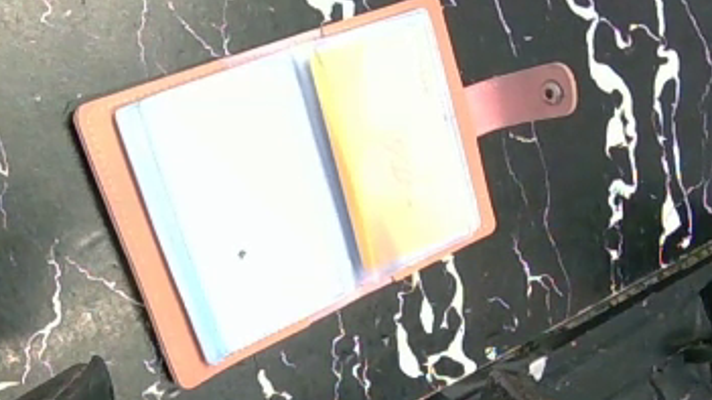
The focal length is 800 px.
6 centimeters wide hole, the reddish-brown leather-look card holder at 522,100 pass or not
No.
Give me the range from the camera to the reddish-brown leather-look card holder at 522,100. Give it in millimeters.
332 millimeters.
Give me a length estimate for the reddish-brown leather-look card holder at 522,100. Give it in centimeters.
18.5 centimeters.
